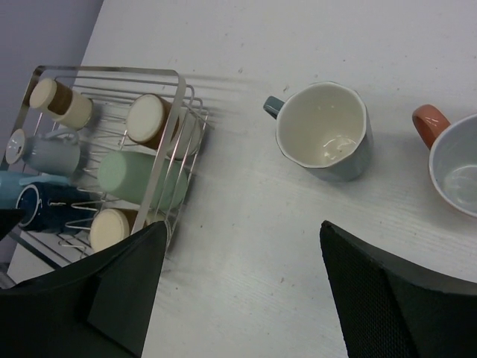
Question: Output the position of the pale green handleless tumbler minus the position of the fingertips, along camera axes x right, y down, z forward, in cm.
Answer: (-14.0, -3.3, 19.6)

